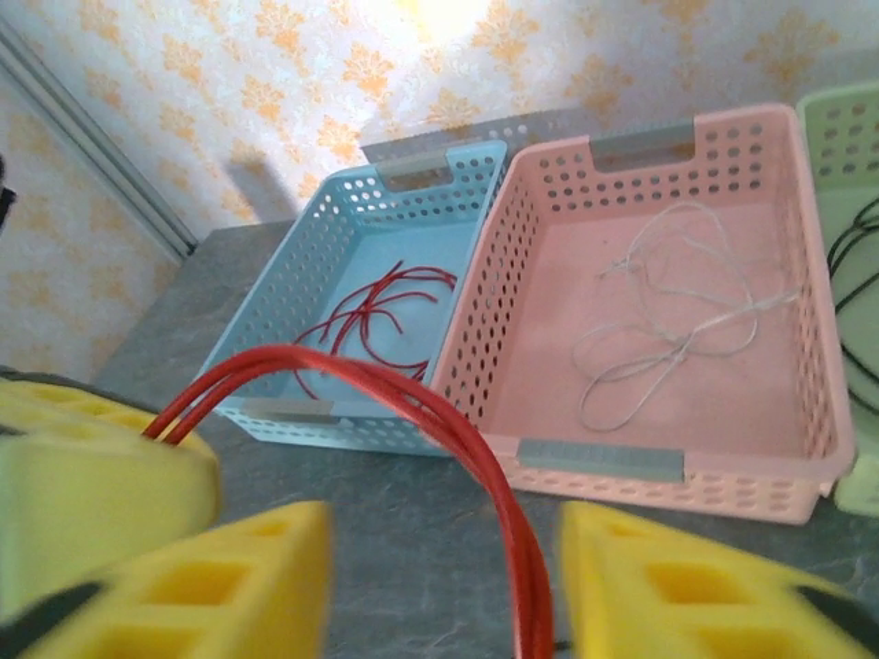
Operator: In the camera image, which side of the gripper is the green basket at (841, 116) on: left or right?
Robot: Right.
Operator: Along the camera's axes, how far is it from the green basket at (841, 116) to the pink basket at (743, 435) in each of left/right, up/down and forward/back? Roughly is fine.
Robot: Left by 10 cm, down by 22 cm and back by 6 cm.
